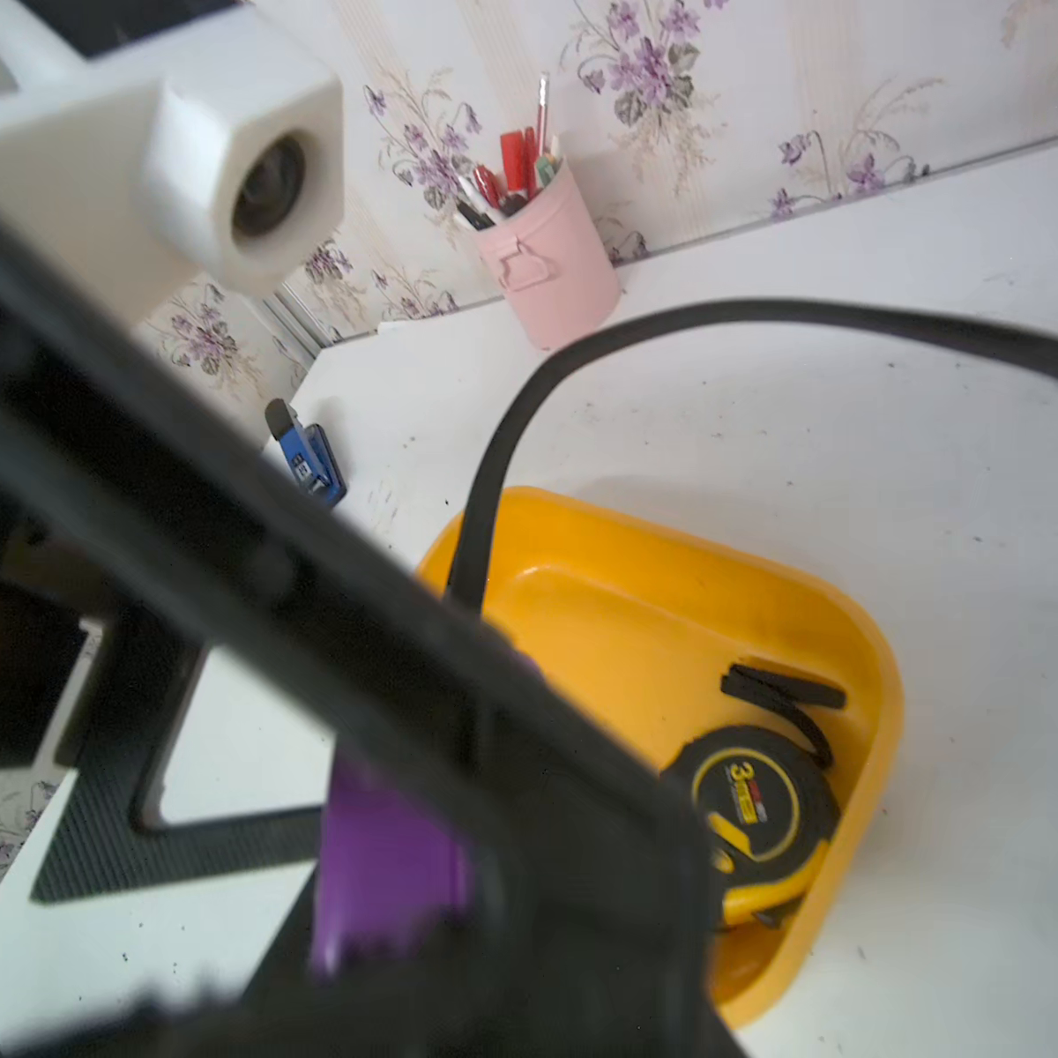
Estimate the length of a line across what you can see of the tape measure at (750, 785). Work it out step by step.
Physical span ≈ 9.9 cm
Opposite edges: (746, 921), (755, 670)
Apparent span = √((755 - 746)² + (921 - 670)²) = 251 px
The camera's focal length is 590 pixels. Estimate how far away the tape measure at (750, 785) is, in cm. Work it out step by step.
Distance from the camera = focal length × physical span / apparent span = 590 × 9.9 / 251 = 23.3 cm
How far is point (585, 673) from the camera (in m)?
0.334
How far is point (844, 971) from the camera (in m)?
0.216
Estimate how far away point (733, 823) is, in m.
0.229
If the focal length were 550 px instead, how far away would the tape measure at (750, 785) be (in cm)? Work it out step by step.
Distance from the camera = focal length × physical span / apparent span = 550 × 9.9 / 251 = 21.7 cm
